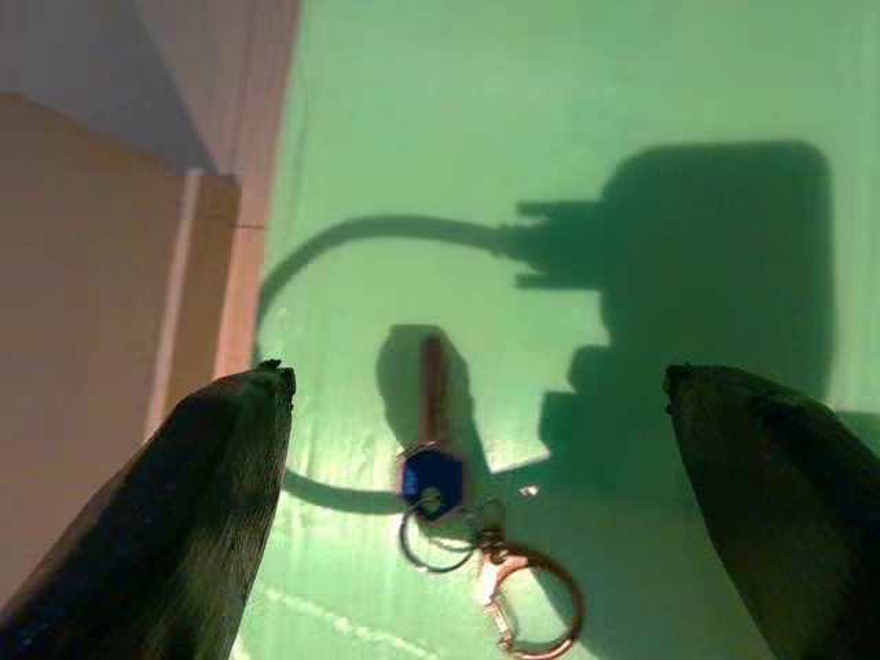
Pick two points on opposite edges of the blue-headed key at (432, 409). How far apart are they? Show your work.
Actual size ≈ 4.5 cm
Edges: (432, 336), (432, 521)
Apparent size = 521 - 336 = 185 px
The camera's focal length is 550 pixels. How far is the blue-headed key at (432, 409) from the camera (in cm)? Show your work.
Distance = focal length × actual size / apparent size = 550 × 4.5 / 185 = 13.4 cm
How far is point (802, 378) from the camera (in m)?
0.12
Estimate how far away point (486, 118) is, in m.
0.14
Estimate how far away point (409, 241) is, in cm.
14.6
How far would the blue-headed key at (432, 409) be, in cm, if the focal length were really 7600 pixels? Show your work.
Distance = focal length × actual size / apparent size = 7600 × 4.5 / 185 = 184.9 cm
